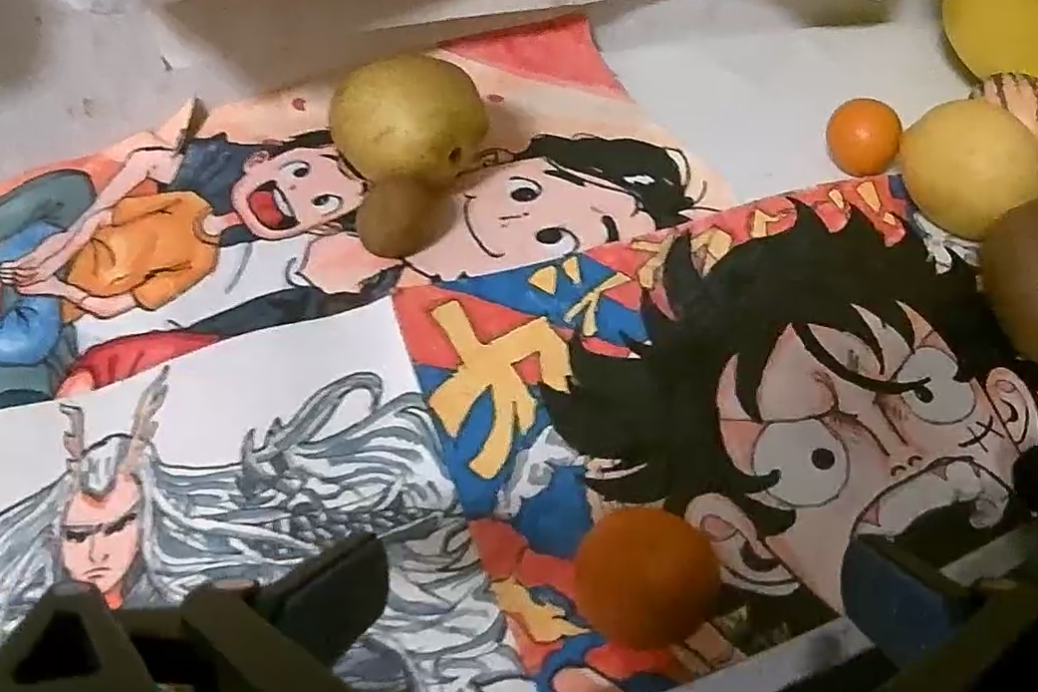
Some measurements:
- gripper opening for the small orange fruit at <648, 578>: 1.3 inches
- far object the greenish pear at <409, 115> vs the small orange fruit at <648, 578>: The greenish pear
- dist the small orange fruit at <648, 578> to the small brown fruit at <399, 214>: 6.2 inches
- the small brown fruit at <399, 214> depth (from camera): 9.8 inches
